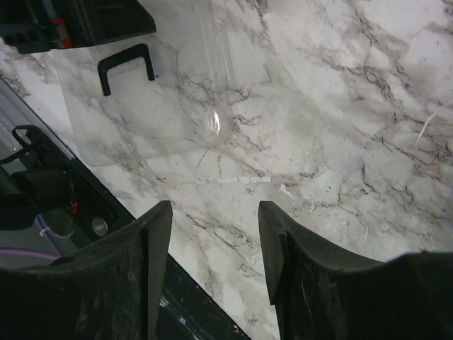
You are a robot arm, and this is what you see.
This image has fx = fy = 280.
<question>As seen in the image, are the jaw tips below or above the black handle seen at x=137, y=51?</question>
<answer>below</answer>
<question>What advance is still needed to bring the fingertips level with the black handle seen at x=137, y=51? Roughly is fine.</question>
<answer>21 centimeters</answer>
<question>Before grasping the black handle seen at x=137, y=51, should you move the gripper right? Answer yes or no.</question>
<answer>no</answer>
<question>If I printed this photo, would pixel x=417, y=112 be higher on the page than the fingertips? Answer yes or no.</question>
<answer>yes</answer>
